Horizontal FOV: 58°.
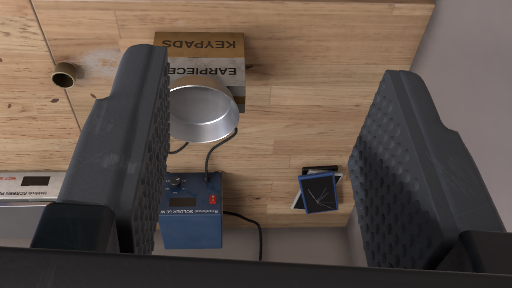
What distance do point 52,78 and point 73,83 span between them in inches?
1.06

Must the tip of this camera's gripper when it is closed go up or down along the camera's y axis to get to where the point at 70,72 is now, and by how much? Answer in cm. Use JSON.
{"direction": "up", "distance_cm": 8.7}

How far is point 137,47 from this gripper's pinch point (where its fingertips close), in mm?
40

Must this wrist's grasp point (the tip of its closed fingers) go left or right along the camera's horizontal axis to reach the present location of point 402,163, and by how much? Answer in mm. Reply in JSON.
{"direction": "right", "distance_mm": 30}

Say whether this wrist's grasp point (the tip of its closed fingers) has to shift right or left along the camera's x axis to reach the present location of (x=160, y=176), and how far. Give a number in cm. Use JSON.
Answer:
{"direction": "left", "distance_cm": 2.8}

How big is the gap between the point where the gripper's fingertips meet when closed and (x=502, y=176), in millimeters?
392

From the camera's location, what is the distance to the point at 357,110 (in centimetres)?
72.9

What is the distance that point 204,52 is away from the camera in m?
0.572

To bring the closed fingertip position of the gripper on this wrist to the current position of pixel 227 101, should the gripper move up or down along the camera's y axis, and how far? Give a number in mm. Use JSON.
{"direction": "up", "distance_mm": 42}

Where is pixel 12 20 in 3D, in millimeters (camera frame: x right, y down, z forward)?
(-303, -154, 573)

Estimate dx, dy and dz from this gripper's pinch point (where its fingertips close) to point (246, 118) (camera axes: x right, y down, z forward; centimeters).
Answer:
(-1.9, -3.1, 60.2)

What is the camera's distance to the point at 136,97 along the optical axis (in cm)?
9.9

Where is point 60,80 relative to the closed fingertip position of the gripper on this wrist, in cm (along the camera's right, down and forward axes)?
(-27.5, -7.9, 50.8)

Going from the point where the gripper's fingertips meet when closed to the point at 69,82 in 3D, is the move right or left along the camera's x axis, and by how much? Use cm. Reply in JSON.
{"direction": "left", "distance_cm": 26.3}

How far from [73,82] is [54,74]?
0.027m

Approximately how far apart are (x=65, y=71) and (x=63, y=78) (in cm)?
3.2

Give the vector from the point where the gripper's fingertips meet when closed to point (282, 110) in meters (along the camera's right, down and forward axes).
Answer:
(0.038, -0.043, 0.591)

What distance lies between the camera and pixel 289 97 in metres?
0.700

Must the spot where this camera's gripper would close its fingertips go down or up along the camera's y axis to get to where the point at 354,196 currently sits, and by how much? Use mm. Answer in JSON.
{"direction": "down", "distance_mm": 25}

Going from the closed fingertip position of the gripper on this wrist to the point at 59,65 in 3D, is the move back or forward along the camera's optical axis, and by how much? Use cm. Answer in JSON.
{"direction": "forward", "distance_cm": 49.0}
